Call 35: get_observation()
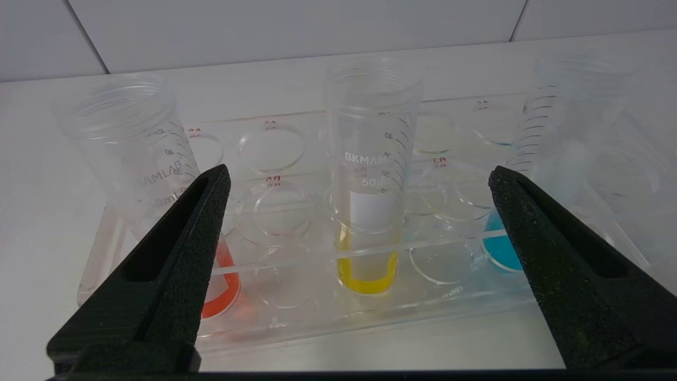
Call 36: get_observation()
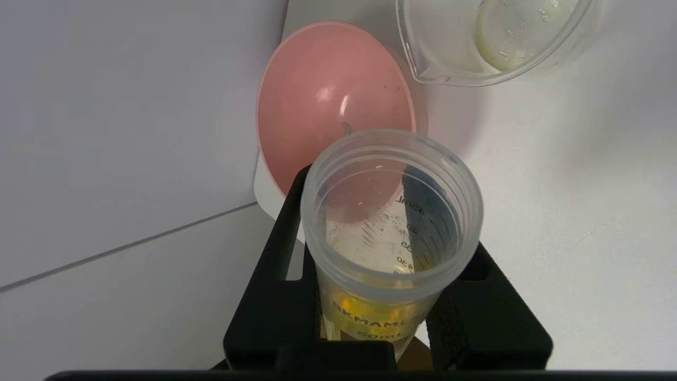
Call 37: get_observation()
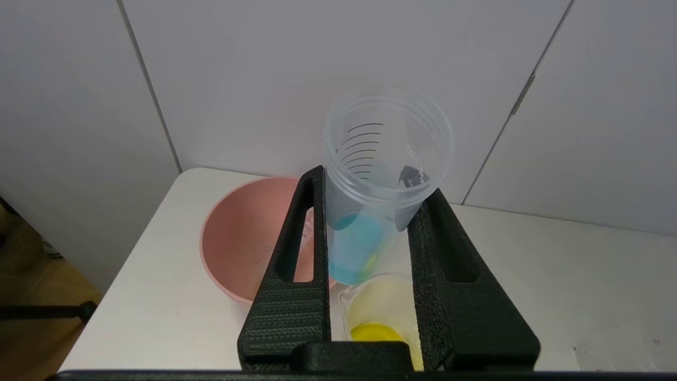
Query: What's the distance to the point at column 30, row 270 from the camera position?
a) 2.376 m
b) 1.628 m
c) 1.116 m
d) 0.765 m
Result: c) 1.116 m
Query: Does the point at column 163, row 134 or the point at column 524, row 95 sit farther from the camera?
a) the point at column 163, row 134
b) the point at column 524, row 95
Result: a) the point at column 163, row 134
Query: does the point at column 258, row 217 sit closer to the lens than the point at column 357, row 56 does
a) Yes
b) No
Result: b) No
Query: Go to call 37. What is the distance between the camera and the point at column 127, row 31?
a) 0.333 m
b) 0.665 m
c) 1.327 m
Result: a) 0.333 m
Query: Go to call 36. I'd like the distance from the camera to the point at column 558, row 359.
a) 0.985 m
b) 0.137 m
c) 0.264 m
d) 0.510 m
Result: c) 0.264 m
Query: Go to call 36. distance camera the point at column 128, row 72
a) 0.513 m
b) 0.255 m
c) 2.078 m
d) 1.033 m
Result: b) 0.255 m
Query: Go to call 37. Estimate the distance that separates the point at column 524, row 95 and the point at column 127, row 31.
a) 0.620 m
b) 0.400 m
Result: b) 0.400 m
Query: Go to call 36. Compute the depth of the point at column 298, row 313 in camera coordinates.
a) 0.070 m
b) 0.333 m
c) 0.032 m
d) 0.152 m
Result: a) 0.070 m
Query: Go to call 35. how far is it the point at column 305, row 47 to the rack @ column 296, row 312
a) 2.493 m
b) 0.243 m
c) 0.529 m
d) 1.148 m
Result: b) 0.243 m
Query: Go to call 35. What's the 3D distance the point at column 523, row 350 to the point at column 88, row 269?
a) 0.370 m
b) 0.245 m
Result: b) 0.245 m
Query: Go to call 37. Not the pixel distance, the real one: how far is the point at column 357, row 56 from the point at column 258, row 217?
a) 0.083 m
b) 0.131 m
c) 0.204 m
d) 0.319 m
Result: c) 0.204 m
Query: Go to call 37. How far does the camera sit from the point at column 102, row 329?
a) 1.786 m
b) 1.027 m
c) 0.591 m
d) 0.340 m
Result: d) 0.340 m
